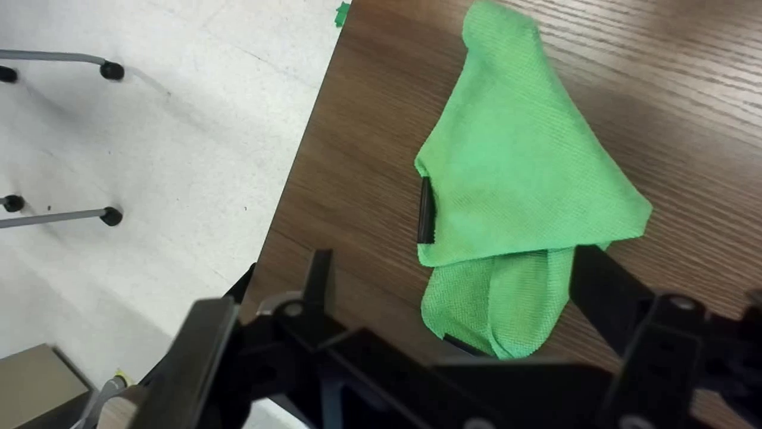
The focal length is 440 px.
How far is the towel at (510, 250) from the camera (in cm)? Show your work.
True span ≈ 18.6 cm
Edge pixels: (476, 349), (566, 90)
Span in pixels = √((566 - 476)² + (349 - 90)²) = 274 px
Depth = focal length × true span / span in pixels = 440 × 18.6 / 274 = 29.9 cm
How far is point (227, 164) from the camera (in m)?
1.23
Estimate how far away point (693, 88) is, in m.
0.27
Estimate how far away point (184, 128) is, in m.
1.27
